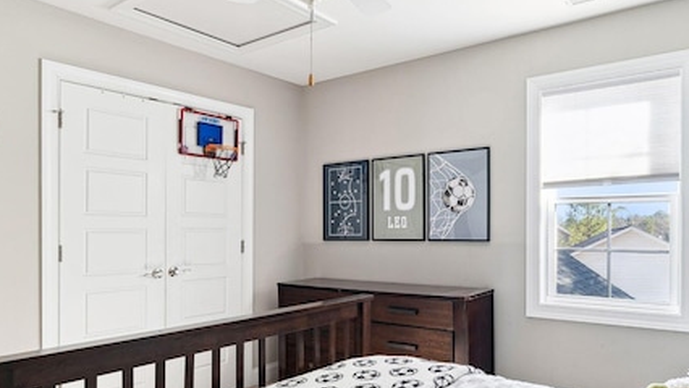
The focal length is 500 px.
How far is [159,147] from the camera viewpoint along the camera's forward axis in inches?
141

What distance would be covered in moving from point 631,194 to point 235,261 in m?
2.83

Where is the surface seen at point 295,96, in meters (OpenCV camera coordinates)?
(-0.41, -0.84, 4.51)

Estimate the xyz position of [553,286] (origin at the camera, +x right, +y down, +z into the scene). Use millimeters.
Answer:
(1338, 593, 3031)

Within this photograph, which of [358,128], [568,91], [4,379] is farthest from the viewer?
[358,128]

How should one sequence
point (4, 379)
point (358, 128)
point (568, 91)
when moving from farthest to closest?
point (358, 128)
point (568, 91)
point (4, 379)

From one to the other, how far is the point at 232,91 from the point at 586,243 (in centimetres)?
280

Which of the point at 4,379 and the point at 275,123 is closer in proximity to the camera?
the point at 4,379

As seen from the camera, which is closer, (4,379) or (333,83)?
(4,379)

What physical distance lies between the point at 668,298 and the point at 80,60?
370 cm

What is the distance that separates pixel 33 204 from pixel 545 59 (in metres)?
3.14

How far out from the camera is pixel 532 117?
10.3 ft

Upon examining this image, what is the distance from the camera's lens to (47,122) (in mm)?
3118

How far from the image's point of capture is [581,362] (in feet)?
9.25

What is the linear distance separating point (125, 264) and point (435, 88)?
7.87 feet

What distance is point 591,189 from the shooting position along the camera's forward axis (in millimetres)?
2936

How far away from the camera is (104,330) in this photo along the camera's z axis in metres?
3.25

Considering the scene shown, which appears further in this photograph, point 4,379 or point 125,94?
point 125,94

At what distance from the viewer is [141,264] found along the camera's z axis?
343 cm

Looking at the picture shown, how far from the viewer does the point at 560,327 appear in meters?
2.93

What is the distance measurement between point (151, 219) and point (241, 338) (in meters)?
1.83

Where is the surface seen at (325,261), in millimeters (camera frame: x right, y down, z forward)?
(-146, 580, 4299)

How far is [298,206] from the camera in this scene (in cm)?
448
